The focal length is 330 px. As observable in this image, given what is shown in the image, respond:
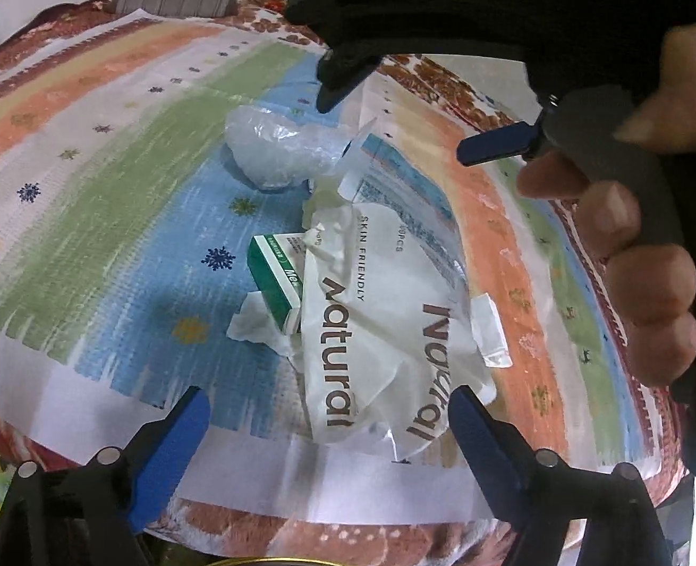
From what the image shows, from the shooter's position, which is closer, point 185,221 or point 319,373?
point 319,373

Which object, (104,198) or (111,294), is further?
(104,198)

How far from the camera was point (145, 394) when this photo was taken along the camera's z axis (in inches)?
5.71

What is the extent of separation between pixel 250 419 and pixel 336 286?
87 millimetres

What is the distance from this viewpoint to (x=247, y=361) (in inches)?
7.16

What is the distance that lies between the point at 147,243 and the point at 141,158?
110 mm

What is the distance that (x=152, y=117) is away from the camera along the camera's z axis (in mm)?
283

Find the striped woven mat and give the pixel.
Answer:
(59, 177)

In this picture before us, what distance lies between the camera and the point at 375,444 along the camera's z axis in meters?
0.171

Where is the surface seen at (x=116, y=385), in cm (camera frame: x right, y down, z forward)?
(-12.6, 5.4, 13.9)

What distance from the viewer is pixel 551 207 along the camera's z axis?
748 mm

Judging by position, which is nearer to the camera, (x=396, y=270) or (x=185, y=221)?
(x=396, y=270)

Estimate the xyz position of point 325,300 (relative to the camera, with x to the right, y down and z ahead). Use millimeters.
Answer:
(-12, 9, 168)

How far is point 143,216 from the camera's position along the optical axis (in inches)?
8.20

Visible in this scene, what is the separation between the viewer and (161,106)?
30.3 centimetres

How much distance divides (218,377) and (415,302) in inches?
4.58

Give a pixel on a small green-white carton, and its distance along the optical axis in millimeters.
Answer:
(277, 283), 188 millimeters

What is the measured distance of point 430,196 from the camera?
0.205 metres

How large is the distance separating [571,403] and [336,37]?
414 millimetres
